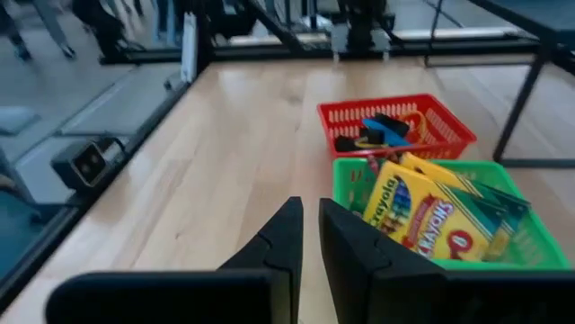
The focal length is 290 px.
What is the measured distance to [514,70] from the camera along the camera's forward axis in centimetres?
54.7

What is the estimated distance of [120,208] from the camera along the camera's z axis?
0.339m

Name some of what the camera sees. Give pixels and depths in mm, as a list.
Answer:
- green basket [526,247]: 214 mm

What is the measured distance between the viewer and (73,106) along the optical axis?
2.498 meters

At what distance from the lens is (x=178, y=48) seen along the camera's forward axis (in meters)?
0.733

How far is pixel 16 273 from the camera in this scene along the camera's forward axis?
0.275 metres

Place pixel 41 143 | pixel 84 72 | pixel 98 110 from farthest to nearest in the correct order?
pixel 84 72, pixel 98 110, pixel 41 143

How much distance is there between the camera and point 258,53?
2.221 ft

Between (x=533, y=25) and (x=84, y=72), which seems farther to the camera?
(x=84, y=72)

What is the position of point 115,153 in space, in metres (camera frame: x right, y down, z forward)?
(-0.244, -0.011, 0.416)

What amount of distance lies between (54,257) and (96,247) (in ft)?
0.132

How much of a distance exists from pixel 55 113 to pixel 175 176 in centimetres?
274.4

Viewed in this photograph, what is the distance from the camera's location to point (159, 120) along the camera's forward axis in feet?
1.627

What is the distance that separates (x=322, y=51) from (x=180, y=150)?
16.04 inches

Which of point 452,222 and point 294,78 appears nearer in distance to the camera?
point 452,222

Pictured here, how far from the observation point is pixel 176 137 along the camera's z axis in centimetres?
45.0

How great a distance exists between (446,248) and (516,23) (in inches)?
10.17

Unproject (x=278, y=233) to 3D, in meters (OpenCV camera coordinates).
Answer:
(-0.002, 0.018, 0.074)
